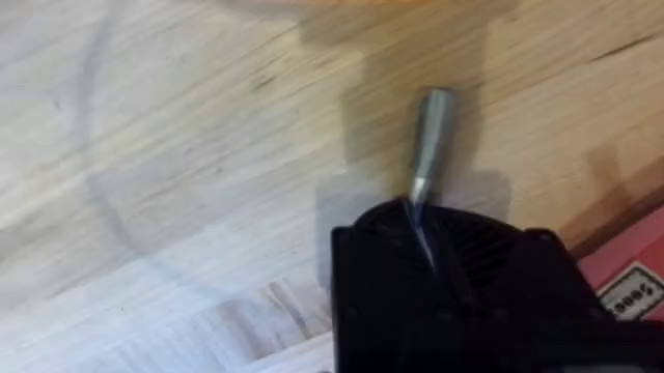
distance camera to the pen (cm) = 19.3
